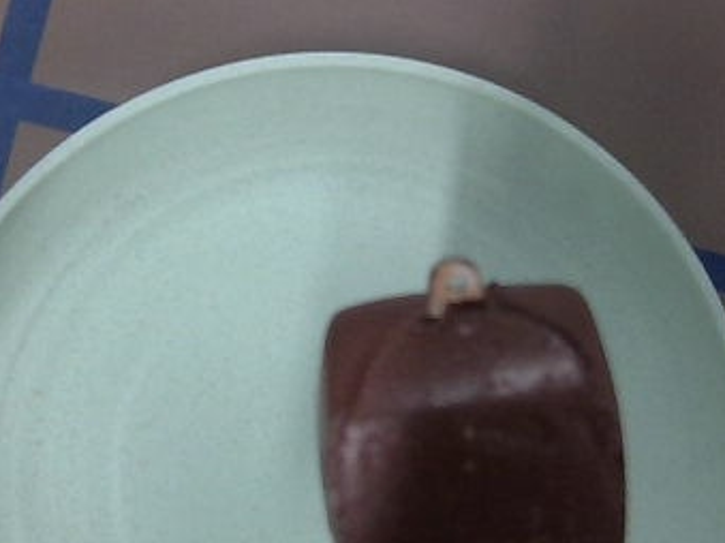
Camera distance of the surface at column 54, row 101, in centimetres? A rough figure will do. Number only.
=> 25
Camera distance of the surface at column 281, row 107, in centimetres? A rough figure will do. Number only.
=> 24
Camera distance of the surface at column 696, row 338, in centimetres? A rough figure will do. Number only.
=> 24
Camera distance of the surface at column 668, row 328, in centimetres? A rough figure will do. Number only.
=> 25
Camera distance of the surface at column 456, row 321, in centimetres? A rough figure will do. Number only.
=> 11
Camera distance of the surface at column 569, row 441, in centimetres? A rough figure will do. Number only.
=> 11
